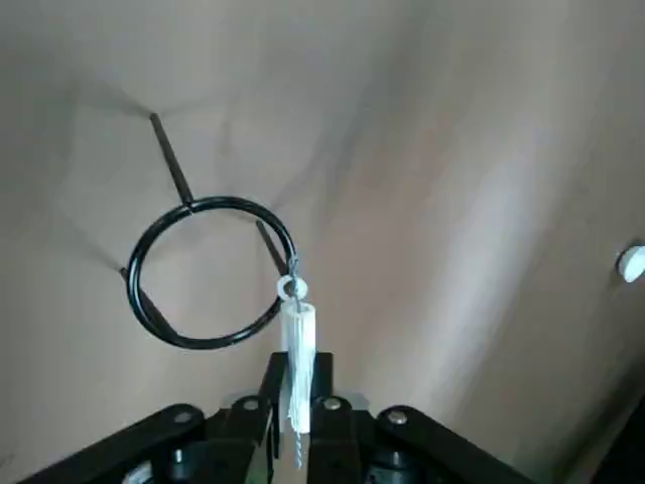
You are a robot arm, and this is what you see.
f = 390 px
the clay triangle near (299,334) camera range: 14.8 cm
point (534,165) camera distance: 46.7 cm
camera-to-point (260,469) distance: 10.2 cm
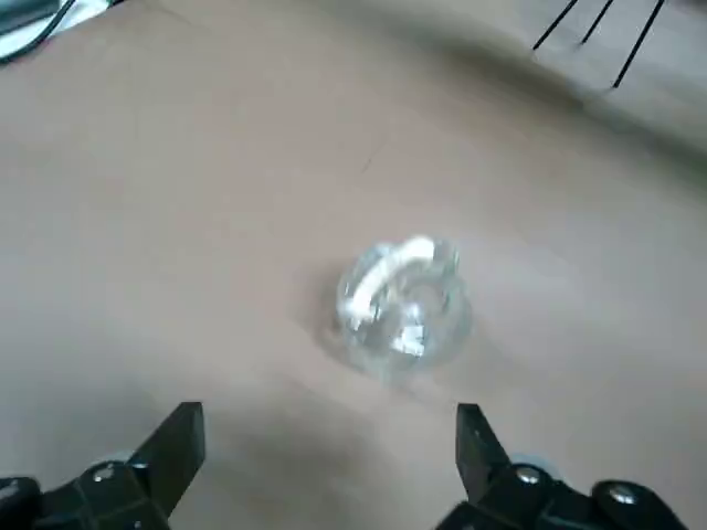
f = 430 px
the lamp near (403,309) camera range: 25.2 cm
point (143,432) camera distance: 21.5 cm
camera-to-point (589,350) distance: 30.7 cm
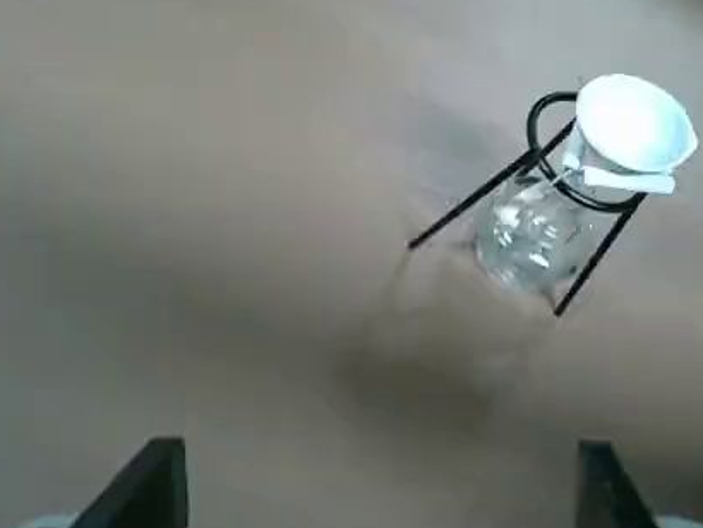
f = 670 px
point (0,247) camera range: 37.8 cm
the alcohol lamp near (532,237) camera distance: 44.6 cm
camera-to-tripod near (599,254) distance: 40.5 cm
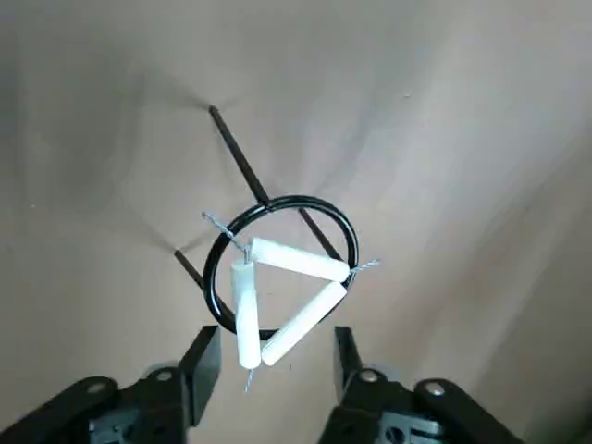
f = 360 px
point (276,303) camera range: 34.8 cm
the clay triangle near (282,293) camera distance: 34.6 cm
camera-to-point (222,166) distance: 27.2 cm
